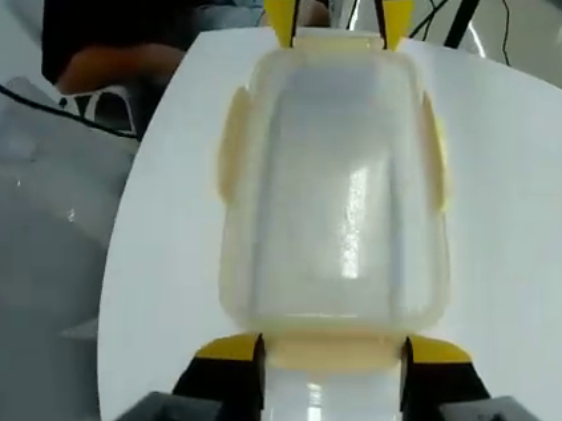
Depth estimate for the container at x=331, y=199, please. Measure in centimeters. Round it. Estimated at 18 cm.
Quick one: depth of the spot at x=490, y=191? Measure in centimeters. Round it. 20 cm, roughly.
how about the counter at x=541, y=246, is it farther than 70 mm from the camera Yes
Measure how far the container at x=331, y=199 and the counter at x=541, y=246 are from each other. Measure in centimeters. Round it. Somewhere around 21 cm.
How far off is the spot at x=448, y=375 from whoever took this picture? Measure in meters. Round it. 0.07 m from the camera.
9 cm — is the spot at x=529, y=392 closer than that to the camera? No
